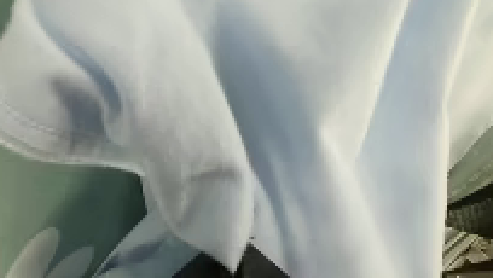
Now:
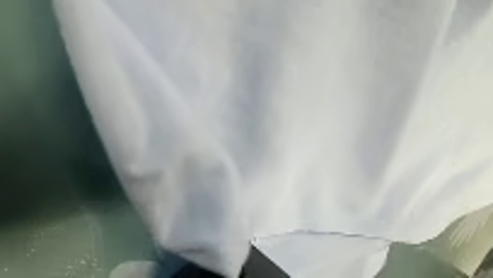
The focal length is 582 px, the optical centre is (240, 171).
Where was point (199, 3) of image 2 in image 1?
out of view
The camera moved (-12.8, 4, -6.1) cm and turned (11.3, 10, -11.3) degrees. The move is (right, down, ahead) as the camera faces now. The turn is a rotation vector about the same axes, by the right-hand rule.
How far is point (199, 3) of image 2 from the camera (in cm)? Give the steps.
In image 1: out of view, so can't triangulate
Depth by eye ≈ 13.9 cm
